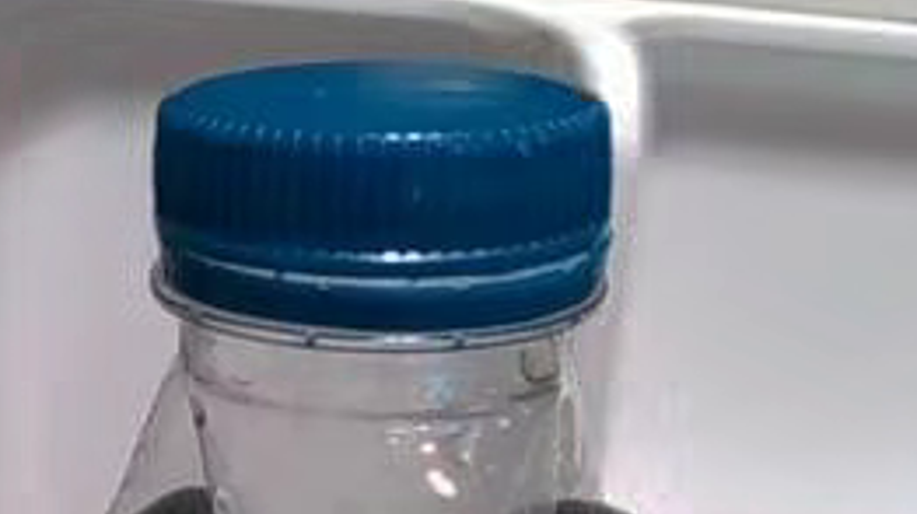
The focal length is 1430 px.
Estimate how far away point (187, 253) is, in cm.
8.1
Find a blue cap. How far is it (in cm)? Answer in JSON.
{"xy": [383, 194], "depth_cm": 7.5}
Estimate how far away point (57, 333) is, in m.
0.33
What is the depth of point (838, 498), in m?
0.35
